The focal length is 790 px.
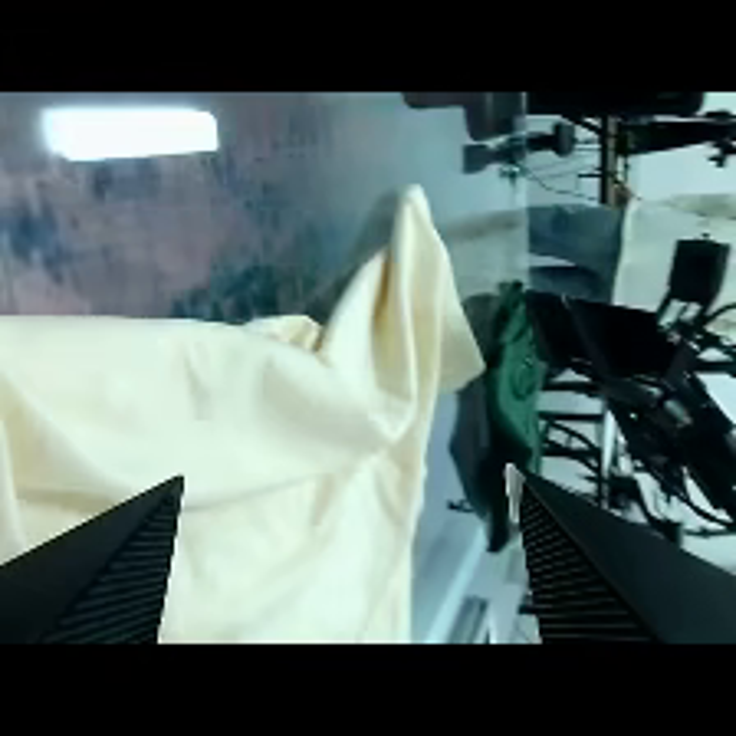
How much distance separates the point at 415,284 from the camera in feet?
1.961

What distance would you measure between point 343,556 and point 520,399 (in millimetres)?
485

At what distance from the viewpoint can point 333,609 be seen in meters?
0.471

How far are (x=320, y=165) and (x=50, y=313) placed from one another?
0.772 ft

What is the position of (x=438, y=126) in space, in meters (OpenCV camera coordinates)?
(0.083, -0.219, 0.681)

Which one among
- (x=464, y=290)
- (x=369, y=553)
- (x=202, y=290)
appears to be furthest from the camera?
(x=464, y=290)

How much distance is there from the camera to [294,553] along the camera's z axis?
428 mm

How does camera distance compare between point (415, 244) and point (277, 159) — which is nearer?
point (277, 159)

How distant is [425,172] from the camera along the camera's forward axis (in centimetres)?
65.4

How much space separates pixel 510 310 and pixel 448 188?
0.785ft

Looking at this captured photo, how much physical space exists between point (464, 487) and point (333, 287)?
405 mm

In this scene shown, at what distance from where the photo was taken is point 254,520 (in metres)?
0.398

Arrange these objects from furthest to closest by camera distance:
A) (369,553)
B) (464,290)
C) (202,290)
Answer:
(464,290)
(369,553)
(202,290)

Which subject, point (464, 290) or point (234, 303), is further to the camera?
point (464, 290)

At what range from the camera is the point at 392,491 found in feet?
1.832

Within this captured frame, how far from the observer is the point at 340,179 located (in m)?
0.498

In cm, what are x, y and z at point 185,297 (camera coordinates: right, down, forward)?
(-7.0, -3.7, 35.2)

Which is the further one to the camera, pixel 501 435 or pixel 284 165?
pixel 501 435

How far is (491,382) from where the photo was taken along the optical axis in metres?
0.863

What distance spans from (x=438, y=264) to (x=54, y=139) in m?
0.381

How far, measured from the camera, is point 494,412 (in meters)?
0.874

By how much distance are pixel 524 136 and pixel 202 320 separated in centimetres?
76.0

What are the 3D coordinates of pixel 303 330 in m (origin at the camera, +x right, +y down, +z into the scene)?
(-0.022, -0.029, 0.450)
